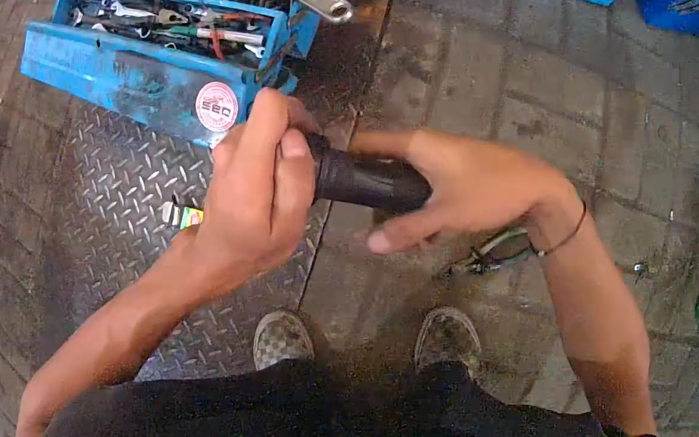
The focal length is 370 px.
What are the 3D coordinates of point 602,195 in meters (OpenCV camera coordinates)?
(0.436, -0.019, 0.532)

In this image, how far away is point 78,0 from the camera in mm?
492

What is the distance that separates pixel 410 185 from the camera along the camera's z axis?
0.245 m

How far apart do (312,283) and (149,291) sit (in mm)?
354

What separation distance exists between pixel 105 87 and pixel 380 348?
57.7 centimetres

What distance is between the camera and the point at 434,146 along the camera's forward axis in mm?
246

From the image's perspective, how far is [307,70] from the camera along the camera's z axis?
0.574 m

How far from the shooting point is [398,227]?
0.249m

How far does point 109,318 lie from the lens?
9.40 inches

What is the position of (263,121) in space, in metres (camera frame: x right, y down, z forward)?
(-0.044, -0.050, 0.185)

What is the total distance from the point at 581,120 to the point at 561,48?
13.5 cm

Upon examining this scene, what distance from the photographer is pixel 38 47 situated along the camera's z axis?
0.442 meters

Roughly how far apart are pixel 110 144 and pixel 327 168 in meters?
0.619

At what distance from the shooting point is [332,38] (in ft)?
1.858

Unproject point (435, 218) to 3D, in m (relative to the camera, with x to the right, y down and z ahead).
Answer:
(0.057, 0.001, 0.244)

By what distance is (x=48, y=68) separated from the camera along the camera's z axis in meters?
0.449
